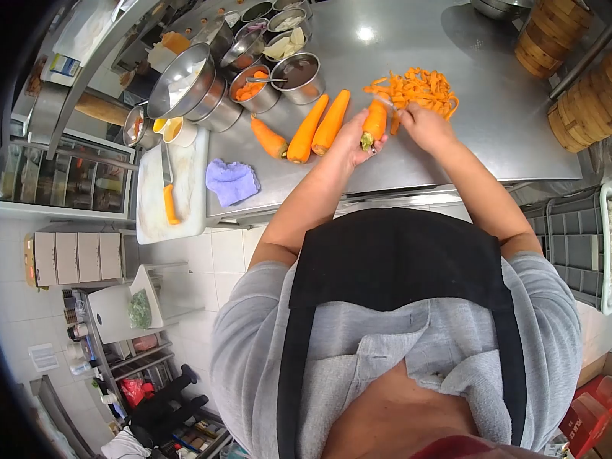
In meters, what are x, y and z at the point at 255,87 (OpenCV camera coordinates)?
(-0.145, -0.365, 0.520)

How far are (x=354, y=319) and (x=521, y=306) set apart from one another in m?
0.145

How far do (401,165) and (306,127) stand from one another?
228mm

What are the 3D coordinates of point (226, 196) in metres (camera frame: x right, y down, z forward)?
(-0.202, -0.081, 0.562)

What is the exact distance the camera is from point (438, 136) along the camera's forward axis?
1.072 ft

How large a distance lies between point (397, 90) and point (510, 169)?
1.041 feet

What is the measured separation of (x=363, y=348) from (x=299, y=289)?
0.088m

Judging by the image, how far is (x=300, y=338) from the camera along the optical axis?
0.167 m

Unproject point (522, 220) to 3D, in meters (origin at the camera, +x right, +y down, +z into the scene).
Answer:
(0.323, -0.014, 0.242)

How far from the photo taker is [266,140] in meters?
0.518

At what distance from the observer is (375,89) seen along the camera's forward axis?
47.2cm

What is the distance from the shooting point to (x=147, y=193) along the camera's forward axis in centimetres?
71.3

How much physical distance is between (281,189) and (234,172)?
0.137m

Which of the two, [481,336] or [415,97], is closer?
[481,336]

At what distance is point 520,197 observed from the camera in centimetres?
67.7

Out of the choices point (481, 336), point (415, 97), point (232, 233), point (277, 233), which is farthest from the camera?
point (232, 233)

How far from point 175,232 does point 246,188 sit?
289mm

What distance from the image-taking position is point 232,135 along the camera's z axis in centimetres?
65.8

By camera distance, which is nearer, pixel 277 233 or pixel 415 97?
pixel 277 233

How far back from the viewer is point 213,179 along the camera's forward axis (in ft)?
1.873

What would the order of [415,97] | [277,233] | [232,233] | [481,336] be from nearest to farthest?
[481,336], [277,233], [415,97], [232,233]

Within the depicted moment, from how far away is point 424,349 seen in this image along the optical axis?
0.141 m
